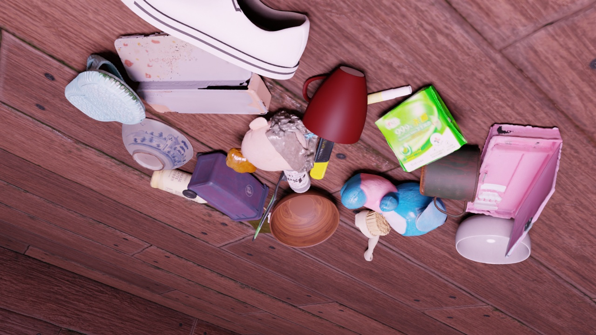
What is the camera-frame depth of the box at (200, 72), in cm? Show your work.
Edges: (115, 41), (268, 109)
Actual size across the line of sight ≈ 25.7 cm
Size in pixels = √((268 - 115)² + (109 - 41)²) = 167 px
Focal length ≈ 430 px
Depth = focal length × actual size / size in pixels = 430 × 25.7 / 167 = 66.2 cm
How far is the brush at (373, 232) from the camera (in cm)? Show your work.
Edges: (358, 212), (371, 260)
Actual size across the line of sight ≈ 11.7 cm
Size in pixels = √((371 - 358)² + (260 - 212)²) = 50 px
Depth = focal length × actual size / size in pixels = 430 × 11.7 / 50 = 100.6 cm
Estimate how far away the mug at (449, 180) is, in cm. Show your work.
Edges: (461, 146), (461, 216)
Actual size across the line of sight ≈ 11.0 cm
Size in pixels = 216 - 146 = 70 px
Depth = focal length × actual size / size in pixels = 430 × 11.0 / 70 = 67.6 cm
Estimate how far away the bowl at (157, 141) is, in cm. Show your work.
Edges: (124, 144), (191, 144)
Actual size across the line of sight ≈ 13.6 cm
Size in pixels = 191 - 124 = 67 px
Depth = focal length × actual size / size in pixels = 430 × 13.6 / 67 = 87.3 cm
